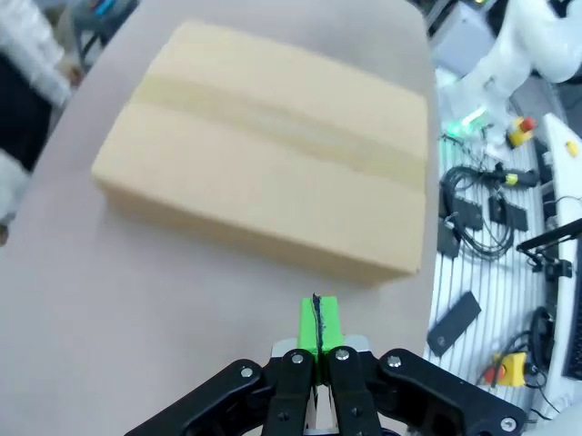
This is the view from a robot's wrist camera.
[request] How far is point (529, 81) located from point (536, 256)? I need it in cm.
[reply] 282
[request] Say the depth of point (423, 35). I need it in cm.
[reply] 64
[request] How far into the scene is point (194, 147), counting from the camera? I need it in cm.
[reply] 32
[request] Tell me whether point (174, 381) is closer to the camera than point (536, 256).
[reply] Yes
